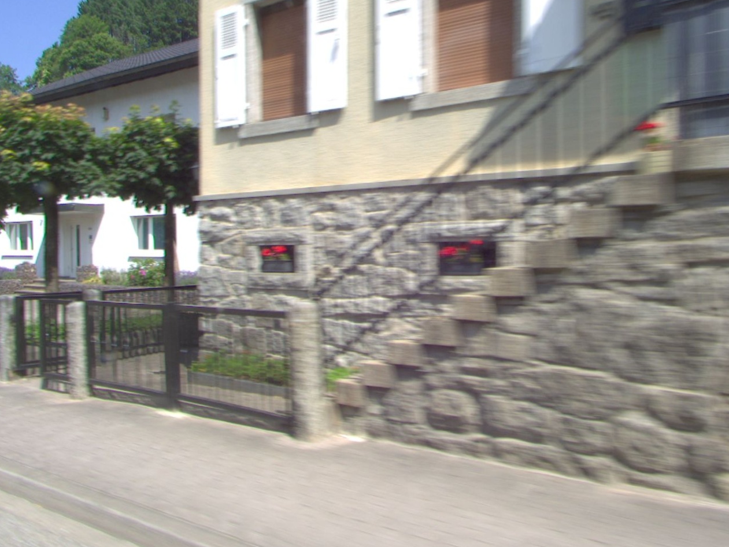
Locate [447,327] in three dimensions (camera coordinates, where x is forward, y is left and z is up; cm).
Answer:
(399, -59, -37)

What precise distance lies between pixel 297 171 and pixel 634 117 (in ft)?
11.7

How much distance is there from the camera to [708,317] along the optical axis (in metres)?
3.11

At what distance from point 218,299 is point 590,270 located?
4999 millimetres

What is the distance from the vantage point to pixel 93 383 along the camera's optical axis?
649 cm

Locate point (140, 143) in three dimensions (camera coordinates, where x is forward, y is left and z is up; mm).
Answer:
(9305, 3578, 2012)

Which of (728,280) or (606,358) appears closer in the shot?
(728,280)

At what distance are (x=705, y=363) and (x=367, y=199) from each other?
3.53 m

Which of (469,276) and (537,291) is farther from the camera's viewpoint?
(469,276)

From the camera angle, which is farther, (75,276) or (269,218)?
(75,276)

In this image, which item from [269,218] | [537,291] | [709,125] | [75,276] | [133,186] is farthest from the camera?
[75,276]

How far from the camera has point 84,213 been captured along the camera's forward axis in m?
19.9

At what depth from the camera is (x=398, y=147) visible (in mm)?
5704

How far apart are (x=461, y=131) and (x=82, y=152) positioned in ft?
19.4

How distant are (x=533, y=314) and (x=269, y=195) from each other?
152 inches

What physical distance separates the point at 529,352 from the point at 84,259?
1990 centimetres

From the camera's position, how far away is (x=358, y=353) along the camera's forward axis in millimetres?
5972

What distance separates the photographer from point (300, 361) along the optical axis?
14.7 ft

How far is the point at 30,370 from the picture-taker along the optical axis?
314 inches

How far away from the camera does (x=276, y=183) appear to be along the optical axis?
6.66m

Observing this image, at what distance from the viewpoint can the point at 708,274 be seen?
123 inches

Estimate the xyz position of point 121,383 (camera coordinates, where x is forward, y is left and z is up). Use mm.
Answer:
(7182, 2987, -1303)

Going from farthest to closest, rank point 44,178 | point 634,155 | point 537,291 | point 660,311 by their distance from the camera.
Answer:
point 44,178, point 634,155, point 537,291, point 660,311
